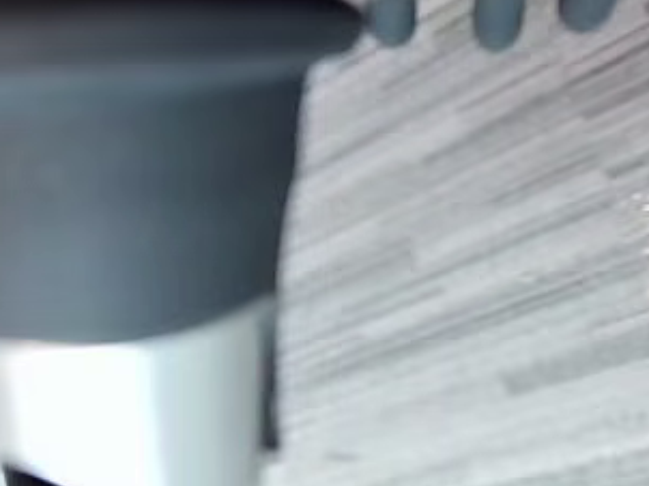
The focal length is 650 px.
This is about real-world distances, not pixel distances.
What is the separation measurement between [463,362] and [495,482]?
0.380ft

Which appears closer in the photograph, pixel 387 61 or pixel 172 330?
pixel 172 330

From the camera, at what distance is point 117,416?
2.87 inches

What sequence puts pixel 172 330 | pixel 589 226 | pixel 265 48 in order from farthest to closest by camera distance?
pixel 589 226
pixel 172 330
pixel 265 48

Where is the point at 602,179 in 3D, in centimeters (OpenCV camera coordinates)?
(25.4, -5.7, 56.6)

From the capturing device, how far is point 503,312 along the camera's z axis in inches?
24.43

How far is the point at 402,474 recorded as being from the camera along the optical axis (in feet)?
2.25

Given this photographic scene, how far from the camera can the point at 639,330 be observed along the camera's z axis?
55.6cm

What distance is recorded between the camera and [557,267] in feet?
1.94

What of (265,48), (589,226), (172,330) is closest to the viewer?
(265,48)

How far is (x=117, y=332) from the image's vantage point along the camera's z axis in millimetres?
68

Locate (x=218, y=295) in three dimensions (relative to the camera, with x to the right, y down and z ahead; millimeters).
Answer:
(-11, 5, 69)

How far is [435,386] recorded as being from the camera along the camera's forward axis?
2.176ft

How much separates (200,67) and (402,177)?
2.092 feet

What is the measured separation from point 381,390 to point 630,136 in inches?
14.10

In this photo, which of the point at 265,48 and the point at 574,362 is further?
the point at 574,362

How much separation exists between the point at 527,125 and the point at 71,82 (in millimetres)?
603

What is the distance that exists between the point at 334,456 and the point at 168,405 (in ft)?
2.27

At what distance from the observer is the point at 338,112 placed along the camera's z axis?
2.385ft

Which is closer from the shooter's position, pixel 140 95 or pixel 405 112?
pixel 140 95

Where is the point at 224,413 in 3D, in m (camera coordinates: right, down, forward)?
(-0.012, 0.020, 0.081)

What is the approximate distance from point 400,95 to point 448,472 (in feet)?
1.28

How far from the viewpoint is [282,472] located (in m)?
0.77
